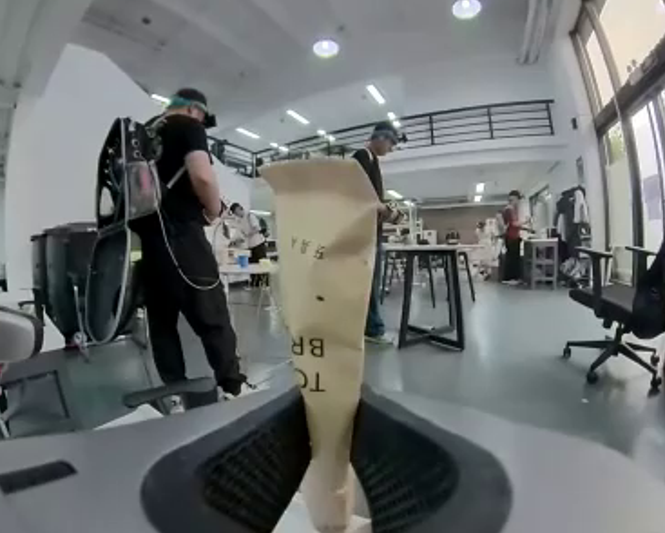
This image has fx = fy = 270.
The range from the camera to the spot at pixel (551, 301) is 2.77 m.
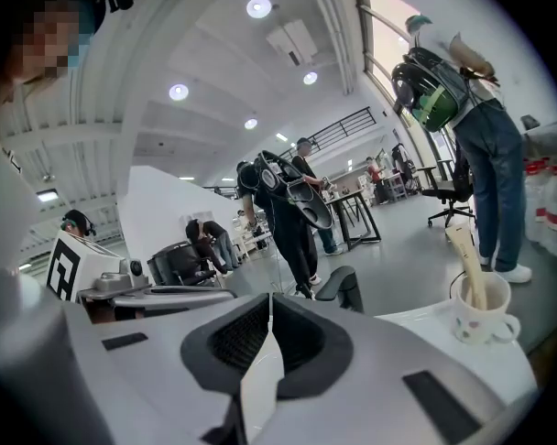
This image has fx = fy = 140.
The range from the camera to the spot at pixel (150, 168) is 2.83 m.
